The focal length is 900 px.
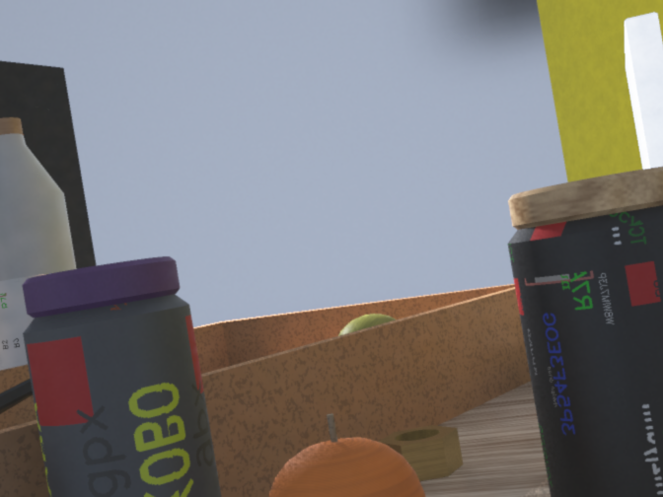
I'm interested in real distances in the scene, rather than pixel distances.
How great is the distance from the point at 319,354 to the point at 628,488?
0.722 ft

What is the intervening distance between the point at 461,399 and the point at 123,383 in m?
0.357

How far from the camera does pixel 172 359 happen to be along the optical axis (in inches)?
13.15

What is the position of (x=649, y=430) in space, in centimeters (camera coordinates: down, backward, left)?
(6.8, -33.5, -11.9)

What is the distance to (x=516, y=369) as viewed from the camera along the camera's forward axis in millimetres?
703

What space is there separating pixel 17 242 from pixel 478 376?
45.3 cm

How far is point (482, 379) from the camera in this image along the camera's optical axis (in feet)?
2.167

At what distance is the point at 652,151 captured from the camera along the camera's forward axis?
1.600 metres

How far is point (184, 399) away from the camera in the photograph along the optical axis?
13.24 inches

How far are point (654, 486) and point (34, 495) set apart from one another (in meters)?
0.245

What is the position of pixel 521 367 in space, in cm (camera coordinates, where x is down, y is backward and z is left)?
(9.4, -70.9, -15.0)

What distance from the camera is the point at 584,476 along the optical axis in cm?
34.9

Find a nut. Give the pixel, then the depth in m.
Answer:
(428, 452), 0.471 m

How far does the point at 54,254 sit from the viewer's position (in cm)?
86.1

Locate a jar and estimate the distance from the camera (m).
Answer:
(628,338), 0.336 m

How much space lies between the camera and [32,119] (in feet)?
3.643
